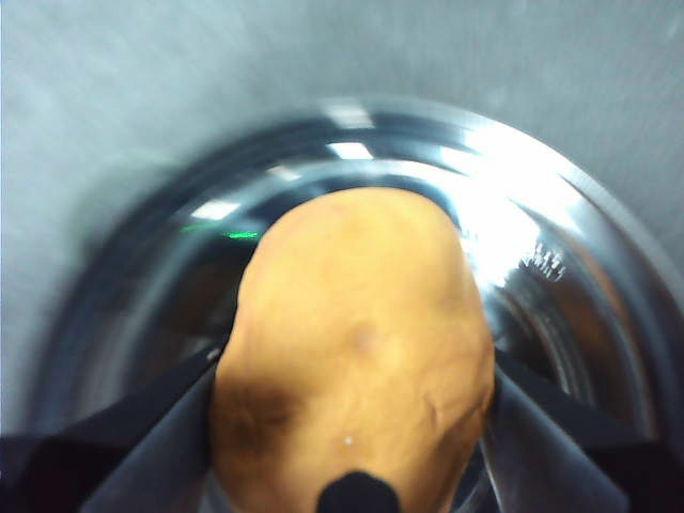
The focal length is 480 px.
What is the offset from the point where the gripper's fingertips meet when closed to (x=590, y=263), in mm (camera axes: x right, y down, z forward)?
(87, -23, 41)

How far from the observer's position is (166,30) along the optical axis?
1.400 ft

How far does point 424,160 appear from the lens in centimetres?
20.1

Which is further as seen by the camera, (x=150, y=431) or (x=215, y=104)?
(x=215, y=104)

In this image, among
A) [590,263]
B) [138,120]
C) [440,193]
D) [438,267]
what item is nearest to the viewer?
[438,267]

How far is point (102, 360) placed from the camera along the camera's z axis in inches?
8.18

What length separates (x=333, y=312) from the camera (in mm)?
87

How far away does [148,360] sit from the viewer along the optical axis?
22.5 cm

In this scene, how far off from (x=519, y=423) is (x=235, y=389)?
57 mm

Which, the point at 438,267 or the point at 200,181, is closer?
the point at 438,267

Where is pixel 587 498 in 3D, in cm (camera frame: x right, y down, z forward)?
(3.8, 3.9, 7.7)

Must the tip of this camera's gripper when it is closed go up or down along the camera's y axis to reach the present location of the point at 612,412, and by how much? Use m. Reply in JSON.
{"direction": "down", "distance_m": 0.030}

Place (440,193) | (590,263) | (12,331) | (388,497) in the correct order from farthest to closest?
1. (12,331)
2. (440,193)
3. (590,263)
4. (388,497)

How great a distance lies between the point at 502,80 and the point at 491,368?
294mm

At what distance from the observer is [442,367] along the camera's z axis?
8.8cm

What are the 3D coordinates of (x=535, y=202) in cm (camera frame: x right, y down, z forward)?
(7.0, -2.0, 18.2)

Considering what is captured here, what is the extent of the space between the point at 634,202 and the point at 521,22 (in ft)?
0.52

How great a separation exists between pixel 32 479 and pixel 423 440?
0.06 m

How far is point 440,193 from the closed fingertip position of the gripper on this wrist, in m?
0.09

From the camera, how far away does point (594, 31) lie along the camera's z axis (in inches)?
13.35

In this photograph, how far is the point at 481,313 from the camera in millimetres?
103

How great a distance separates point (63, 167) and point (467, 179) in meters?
0.35

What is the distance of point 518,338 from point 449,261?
134mm

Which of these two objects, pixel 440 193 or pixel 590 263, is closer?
pixel 590 263

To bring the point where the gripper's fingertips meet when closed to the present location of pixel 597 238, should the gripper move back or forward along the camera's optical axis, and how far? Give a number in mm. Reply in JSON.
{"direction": "forward", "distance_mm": 39}

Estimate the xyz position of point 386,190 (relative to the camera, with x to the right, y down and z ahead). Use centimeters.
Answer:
(0.8, -1.5, 10.9)

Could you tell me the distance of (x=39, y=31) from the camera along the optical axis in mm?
465
